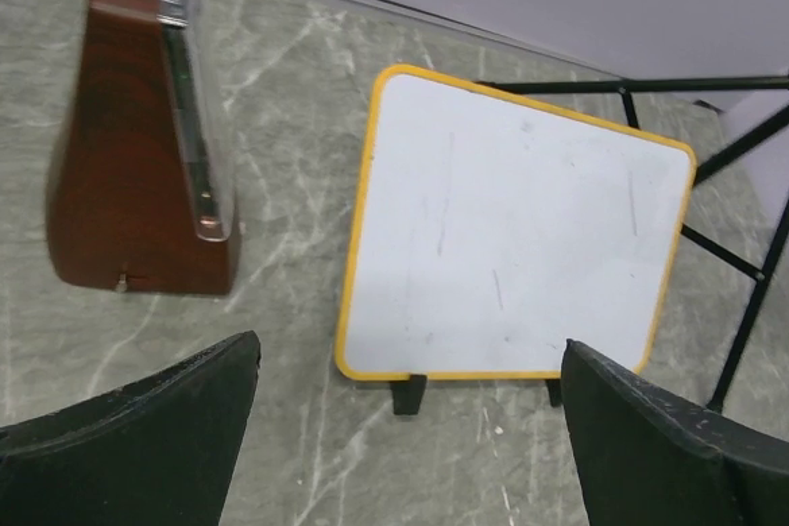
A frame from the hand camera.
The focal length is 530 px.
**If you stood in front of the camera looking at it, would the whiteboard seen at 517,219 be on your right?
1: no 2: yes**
1

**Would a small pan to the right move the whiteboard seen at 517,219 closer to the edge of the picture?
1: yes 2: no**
2

